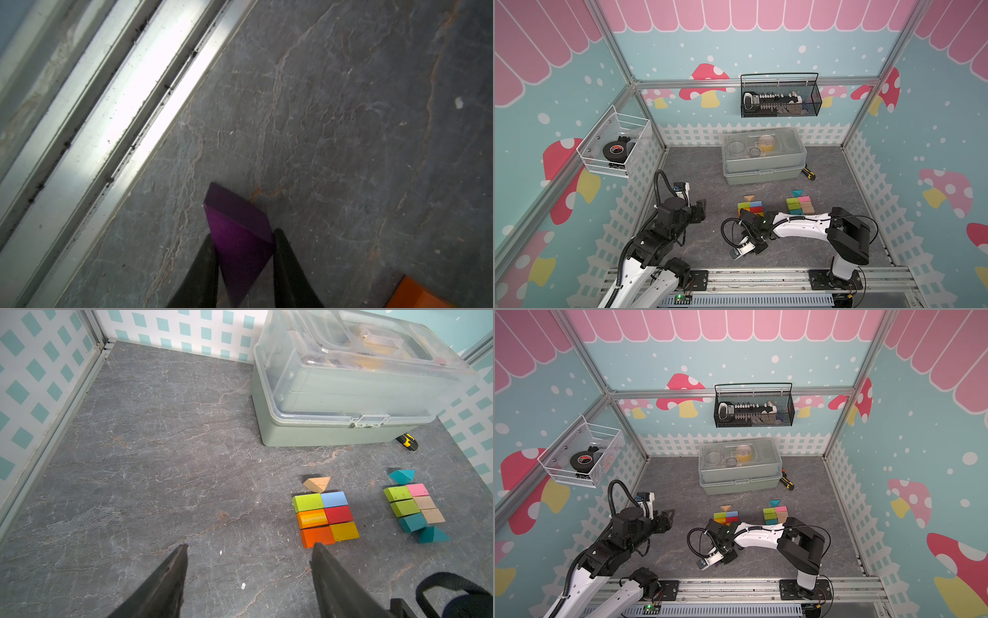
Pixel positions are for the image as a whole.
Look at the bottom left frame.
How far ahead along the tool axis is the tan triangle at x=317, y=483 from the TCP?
241 mm forward.
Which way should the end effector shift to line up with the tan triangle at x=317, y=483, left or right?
Right!
